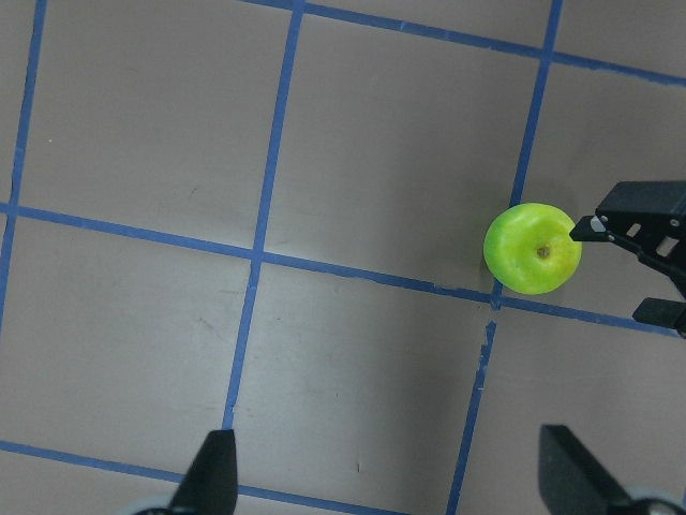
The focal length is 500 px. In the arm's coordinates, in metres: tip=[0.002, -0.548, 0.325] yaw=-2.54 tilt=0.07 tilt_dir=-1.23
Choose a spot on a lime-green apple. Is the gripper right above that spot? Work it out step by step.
Lime-green apple: at (532, 254)
Going straight down, the gripper lands at: (355, 304)
Offset right in the image ≈ 0.149 m
Offset up in the image ≈ 0.048 m
Image right, in the arm's axes = (cos(yaw), sin(yaw)) = (cos(-2.54), sin(-2.54)) = (-0.824, -0.566)
Image up, in the arm's axes = (-sin(yaw), cos(yaw)) = (0.566, -0.824)
Move = offset right × image right + offset up × image up = 0.149 × (-0.824, -0.566) + 0.048 × (0.566, -0.824) = (-0.096, -0.124) m
Goal = tip + move = (0.002, -0.548) + (-0.096, -0.124) = (-0.094, -0.672) m
Distance to move = √((-0.096)² + (-0.124)²) = 0.157 m
Lined up (within 0.02 m)? 0.157 ≥ 0.02, so no
